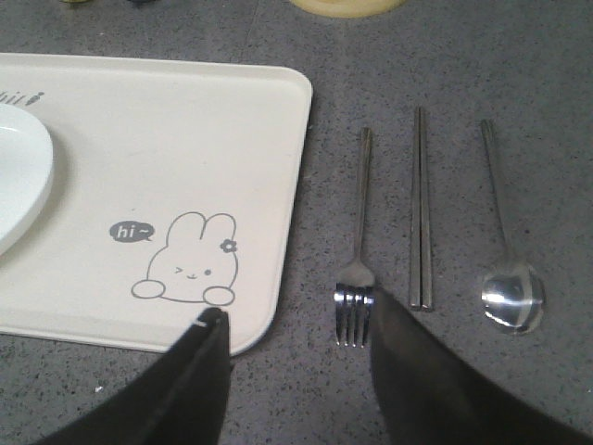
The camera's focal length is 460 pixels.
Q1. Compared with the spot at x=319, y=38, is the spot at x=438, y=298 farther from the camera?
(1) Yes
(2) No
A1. (2)

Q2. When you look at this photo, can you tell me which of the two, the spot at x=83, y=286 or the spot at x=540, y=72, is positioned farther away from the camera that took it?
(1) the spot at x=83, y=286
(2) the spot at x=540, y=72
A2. (2)

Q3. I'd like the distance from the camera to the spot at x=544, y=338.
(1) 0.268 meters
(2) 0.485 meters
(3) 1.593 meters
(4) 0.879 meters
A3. (1)

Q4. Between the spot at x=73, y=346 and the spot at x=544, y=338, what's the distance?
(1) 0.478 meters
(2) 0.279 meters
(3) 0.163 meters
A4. (2)

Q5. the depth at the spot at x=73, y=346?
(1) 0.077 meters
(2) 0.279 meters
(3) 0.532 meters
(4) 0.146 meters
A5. (2)

